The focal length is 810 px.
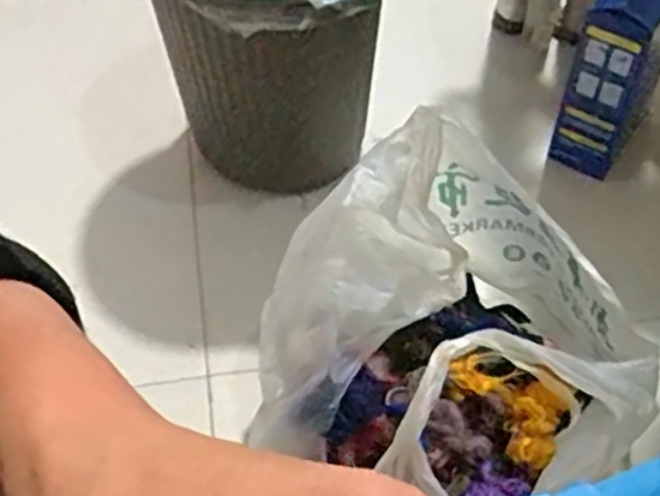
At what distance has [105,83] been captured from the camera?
106.1 cm

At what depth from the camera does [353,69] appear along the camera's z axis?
851mm

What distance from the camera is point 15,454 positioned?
16.9cm

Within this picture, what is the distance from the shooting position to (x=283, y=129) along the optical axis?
0.83 metres

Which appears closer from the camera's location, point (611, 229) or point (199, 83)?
point (199, 83)

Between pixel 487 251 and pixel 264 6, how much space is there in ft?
0.94

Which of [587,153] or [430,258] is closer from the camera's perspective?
[430,258]

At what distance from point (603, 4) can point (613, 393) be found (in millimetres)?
548

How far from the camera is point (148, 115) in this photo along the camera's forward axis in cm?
104.9

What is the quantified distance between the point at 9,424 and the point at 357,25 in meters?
0.67

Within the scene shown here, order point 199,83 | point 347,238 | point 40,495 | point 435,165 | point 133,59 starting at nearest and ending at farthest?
point 40,495 → point 347,238 → point 435,165 → point 199,83 → point 133,59

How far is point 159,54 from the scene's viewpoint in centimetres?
101.6

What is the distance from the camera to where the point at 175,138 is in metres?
1.05

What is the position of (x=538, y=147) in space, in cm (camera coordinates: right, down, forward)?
(24.3, -11.5, 94.8)

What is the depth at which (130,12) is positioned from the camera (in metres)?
1.02

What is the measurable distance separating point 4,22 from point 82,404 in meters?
1.01

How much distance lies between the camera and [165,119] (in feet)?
3.42

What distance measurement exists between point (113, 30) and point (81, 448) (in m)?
0.94

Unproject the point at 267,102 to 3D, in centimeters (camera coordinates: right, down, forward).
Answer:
(-5.6, -13.2, 78.8)

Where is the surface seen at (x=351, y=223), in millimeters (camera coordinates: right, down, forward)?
(16, -16, 595)

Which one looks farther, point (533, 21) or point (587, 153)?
point (533, 21)

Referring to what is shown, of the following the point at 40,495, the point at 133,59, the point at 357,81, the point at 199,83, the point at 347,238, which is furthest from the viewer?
the point at 133,59

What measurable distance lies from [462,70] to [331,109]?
24.2 cm
